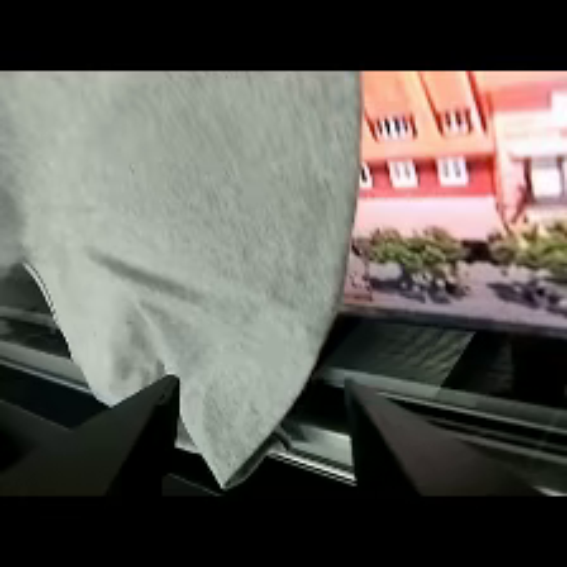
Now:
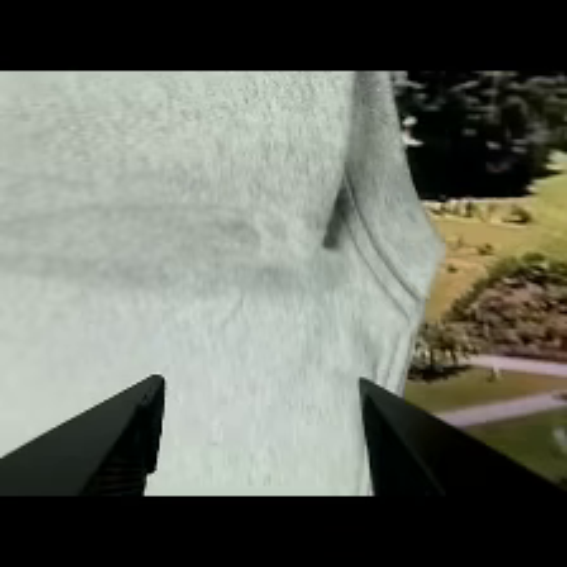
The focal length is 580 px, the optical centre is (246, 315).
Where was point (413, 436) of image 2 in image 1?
on the gripper
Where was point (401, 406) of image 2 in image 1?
on the gripper
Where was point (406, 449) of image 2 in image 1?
on the gripper
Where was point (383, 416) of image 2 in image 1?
on the gripper
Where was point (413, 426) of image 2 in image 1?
on the gripper
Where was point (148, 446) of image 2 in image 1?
on the gripper
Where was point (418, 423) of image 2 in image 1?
on the gripper
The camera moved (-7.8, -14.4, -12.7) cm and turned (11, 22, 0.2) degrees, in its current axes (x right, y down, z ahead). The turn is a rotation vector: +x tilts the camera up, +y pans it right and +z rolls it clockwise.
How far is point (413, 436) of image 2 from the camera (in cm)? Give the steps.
In image 1: it moves with the camera, so can't triangulate
Depth by eye ≈ 13.8 cm
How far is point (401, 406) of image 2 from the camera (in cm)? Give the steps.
In image 1: it moves with the camera, so can't triangulate
Depth by eye ≈ 15.6 cm
